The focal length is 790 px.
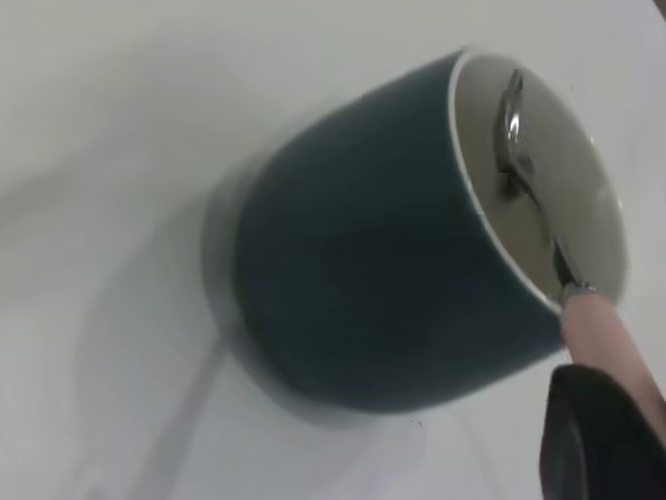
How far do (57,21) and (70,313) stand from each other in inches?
3.59

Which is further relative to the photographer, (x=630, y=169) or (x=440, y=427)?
(x=630, y=169)

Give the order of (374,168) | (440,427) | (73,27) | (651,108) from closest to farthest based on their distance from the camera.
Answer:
1. (374,168)
2. (73,27)
3. (440,427)
4. (651,108)

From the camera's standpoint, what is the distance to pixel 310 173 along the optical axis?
21.0 centimetres

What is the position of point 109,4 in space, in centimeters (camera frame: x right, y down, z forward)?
(-7.1, -7.8, 25.4)

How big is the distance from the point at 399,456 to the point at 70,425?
0.381 ft

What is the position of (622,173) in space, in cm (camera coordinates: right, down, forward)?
(17.6, -4.7, 48.8)

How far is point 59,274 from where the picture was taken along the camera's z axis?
0.207 meters

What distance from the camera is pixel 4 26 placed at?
0.734 ft

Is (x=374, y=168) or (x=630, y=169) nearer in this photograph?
(x=374, y=168)

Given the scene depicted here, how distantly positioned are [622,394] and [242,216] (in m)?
0.145

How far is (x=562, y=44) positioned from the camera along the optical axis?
50.0cm

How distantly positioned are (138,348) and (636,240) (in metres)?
0.340

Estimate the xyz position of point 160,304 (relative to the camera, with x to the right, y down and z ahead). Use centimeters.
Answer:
(-4.9, 1.5, 22.5)

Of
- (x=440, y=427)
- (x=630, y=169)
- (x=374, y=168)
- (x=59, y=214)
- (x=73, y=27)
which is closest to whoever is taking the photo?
(x=374, y=168)

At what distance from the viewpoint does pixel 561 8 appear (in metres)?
0.522

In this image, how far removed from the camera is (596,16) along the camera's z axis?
564mm

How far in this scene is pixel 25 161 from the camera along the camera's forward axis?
0.697 ft

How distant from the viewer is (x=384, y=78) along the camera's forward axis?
348 millimetres

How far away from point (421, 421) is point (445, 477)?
2.1cm

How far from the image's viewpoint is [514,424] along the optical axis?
0.320 meters

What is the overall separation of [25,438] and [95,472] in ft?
0.063

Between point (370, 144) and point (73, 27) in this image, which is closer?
point (370, 144)
